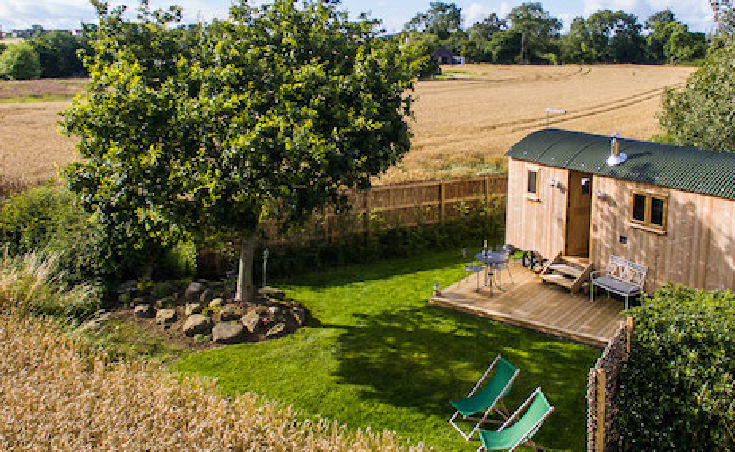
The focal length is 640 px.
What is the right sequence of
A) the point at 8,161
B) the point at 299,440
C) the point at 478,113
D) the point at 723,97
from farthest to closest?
1. the point at 478,113
2. the point at 8,161
3. the point at 723,97
4. the point at 299,440

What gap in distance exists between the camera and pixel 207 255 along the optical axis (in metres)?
13.6

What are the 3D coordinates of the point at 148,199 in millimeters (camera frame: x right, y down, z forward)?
(-3240, -398, 9874)

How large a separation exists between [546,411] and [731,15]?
16.3 meters

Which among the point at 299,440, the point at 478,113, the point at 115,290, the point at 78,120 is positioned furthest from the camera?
the point at 478,113

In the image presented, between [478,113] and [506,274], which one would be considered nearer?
[506,274]

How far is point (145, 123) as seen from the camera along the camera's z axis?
383 inches

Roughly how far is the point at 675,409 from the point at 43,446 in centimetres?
606

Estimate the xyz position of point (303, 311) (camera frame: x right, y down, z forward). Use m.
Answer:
(-1.17, 1.58, 12.08)

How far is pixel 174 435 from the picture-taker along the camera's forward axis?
616 cm

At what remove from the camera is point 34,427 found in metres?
6.25

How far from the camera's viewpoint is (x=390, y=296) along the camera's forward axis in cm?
1305

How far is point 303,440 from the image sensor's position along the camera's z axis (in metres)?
6.34

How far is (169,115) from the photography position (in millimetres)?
9854

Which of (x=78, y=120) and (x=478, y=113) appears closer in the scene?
(x=78, y=120)

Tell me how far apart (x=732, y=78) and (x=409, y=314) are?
1150 centimetres

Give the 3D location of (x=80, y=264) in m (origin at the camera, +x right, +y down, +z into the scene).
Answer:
(-5.17, 0.70, 12.11)

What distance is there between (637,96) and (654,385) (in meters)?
47.1

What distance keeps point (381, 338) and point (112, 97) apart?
568cm

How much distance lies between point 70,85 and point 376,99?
52968mm

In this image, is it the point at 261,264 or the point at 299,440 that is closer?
the point at 299,440

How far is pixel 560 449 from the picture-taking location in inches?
305

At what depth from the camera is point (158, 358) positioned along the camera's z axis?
10.4 metres
